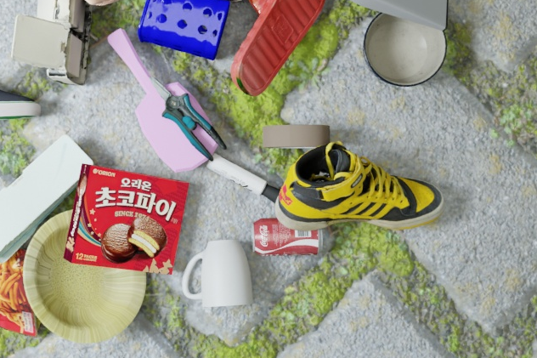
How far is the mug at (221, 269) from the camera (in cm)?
110.9
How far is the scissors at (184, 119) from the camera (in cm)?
109.8
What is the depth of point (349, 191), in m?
1.02
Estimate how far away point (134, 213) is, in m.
1.07
